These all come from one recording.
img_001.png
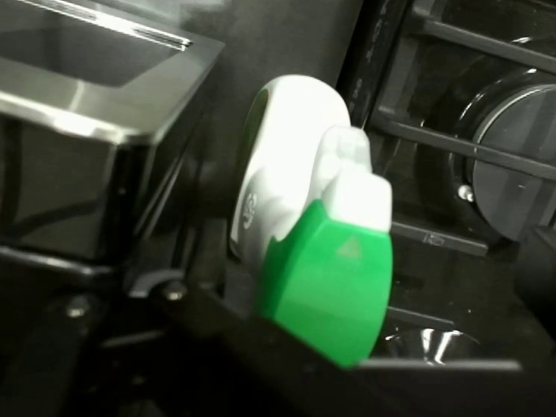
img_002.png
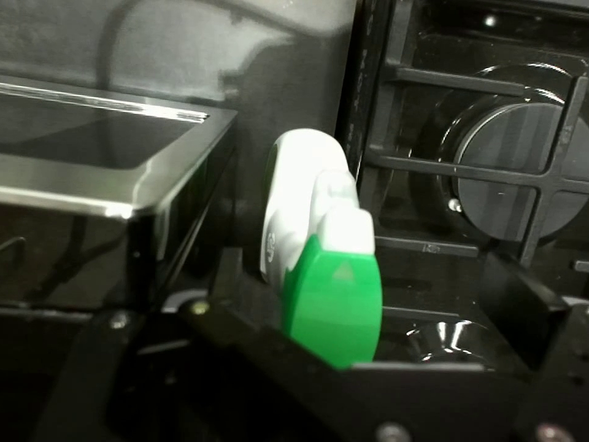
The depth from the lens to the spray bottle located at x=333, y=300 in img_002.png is 16 centimetres.
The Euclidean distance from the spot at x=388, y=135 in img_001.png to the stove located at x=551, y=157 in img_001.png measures 12 centimetres.
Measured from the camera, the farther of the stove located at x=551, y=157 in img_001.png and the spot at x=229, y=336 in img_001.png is the stove located at x=551, y=157 in img_001.png.
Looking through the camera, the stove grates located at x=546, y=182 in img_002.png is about 33 centimetres away.
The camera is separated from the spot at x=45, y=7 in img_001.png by 31 centimetres.
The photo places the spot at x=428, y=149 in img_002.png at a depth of 38 centimetres.
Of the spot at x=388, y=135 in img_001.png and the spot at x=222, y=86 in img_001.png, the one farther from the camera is the spot at x=222, y=86 in img_001.png.
